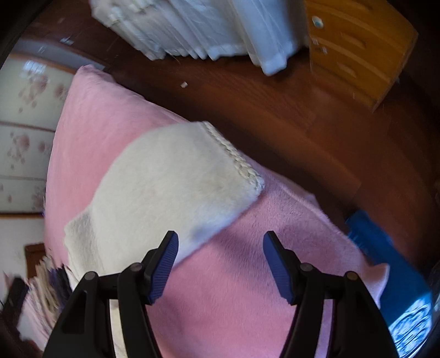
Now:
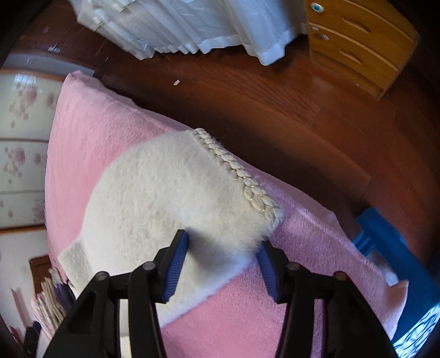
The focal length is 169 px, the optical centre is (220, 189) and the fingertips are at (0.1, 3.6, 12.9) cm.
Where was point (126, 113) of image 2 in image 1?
[144, 105]
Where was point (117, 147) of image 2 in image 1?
[137, 130]
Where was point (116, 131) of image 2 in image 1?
[136, 118]
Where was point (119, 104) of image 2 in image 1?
[137, 97]
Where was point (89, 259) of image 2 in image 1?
[94, 229]
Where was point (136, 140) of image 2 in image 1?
[154, 126]
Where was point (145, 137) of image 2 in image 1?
[161, 124]
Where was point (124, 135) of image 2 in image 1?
[144, 121]
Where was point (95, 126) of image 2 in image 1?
[116, 113]
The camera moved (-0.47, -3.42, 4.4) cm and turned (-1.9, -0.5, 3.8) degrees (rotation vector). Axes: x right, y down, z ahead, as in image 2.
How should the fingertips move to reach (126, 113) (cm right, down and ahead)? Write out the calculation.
Match in image 1: (144, 105)
Lens distortion: too large to triangulate
Estimated depth: about 18.0 cm
Right of the camera: about -12.4 cm
Down from the camera: about -10.0 cm
Offset = (right, down, depth) - fingertips = (-12.4, -10.0, 18.0) - (0.1, 3.6, 12.9) = (-12.5, -13.6, 5.1) cm
Is that point where the fingertips would close? no
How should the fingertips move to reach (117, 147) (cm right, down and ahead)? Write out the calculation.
Match in image 1: (137, 130)
Lens distortion: too large to triangulate
Estimated depth: about 15.6 cm
Right of the camera: about -11.3 cm
Down from the camera: about -4.6 cm
Offset = (right, down, depth) - fingertips = (-11.3, -4.6, 15.6) - (0.1, 3.6, 12.9) = (-11.4, -8.2, 2.7) cm
Is that point where the fingertips would close? no
